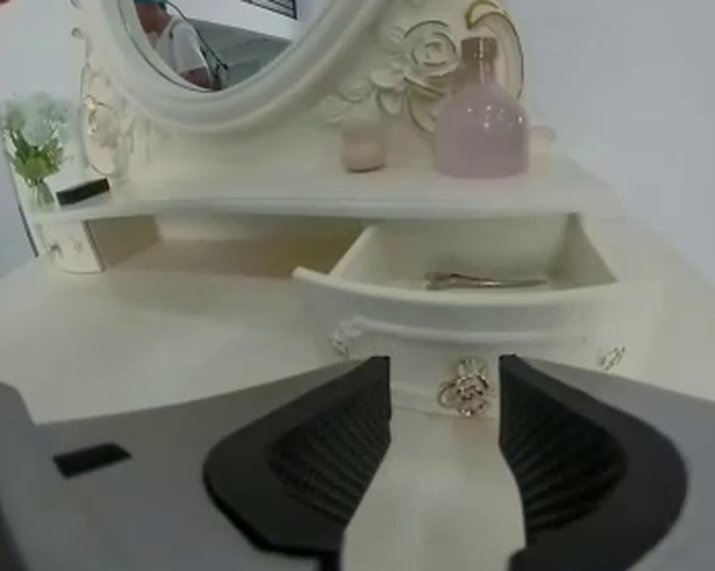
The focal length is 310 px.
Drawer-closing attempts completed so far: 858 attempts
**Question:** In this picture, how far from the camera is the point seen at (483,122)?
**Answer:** I'd say 18.9 centimetres.

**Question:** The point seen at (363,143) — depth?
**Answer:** About 25.9 centimetres.

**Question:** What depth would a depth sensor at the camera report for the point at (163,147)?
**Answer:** Around 38.9 centimetres.

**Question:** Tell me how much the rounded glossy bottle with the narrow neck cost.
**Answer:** I can't tell its price from the photo.

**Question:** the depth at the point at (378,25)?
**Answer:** Somewhere near 22.6 centimetres.

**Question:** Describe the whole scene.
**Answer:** A cream-coloured vanity table with an ornate oval mirror frame stands against a pale wall, seen from just behind a gripper's black fingers. Its raised shelf holds pinkish containers, a small black object and white flowers with green leaves in a vase. A small drawer below is pulled out, showing a slim metallic item inside, and part of a person is reflected in the mirror.

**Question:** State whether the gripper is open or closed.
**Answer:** The gripper is open.

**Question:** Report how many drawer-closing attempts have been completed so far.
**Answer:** 858 drawer-closing attempts have been completed so far.

